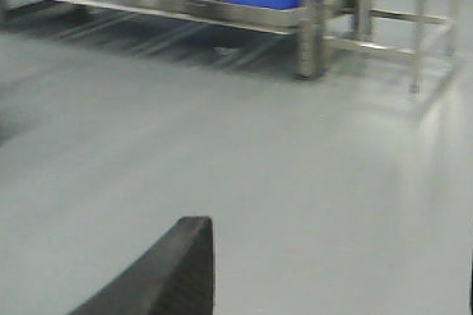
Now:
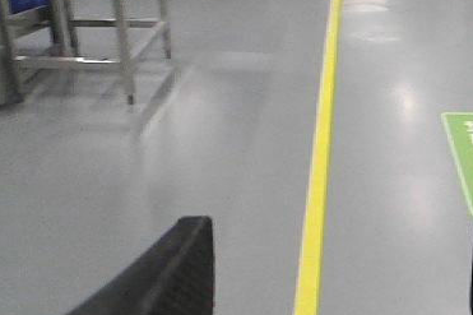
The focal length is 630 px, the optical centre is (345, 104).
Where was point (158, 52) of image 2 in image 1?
[441, 49]
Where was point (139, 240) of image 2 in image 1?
[416, 217]
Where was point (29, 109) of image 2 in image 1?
[328, 83]
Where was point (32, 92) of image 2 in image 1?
[330, 69]
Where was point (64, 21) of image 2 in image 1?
[362, 10]
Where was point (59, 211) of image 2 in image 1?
[349, 175]
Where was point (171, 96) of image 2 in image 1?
[449, 91]
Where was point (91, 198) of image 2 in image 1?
[376, 170]
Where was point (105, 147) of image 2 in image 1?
[389, 127]
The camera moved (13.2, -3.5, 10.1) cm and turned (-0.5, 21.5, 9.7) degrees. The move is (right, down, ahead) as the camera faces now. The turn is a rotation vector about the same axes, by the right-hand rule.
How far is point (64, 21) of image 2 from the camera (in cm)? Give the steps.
Same point in image 1: (362, 10)
Lens distortion: small
Corrected for the turn = (362, 10) rotated by (0.5, -21.5, -9.7) degrees = (99, 17)
Disparity in x = 99 - 64 = 35 px
Pixels from centre = 99 - 345 = -246 px
Depth = (focal length * move right - pixels from centre * move ahead) / disparity = (630 * 13.2 - (-246) * 10.1) / 35 = (8316 - (-2484.6)) / 35 = 10800.6 / 35 = 308.6 cm
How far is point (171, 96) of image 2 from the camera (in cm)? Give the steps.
Same point in image 1: (449, 91)
Lens distortion: small
Corrected for the turn = (449, 91) rotated by (0.5, -21.5, -9.7) degrees = (207, 88)
Disparity in x = 207 - 171 = 36 px
Pixels from centre = 207 - 345 = -138 px
Depth = (focal length * move right - pixels from centre * move ahead) / disparity = (630 * 13.2 - (-138) * 10.1) / 36 = (8316 - (-1393.8)) / 36 = 9709.8 / 36 = 269.7 cm
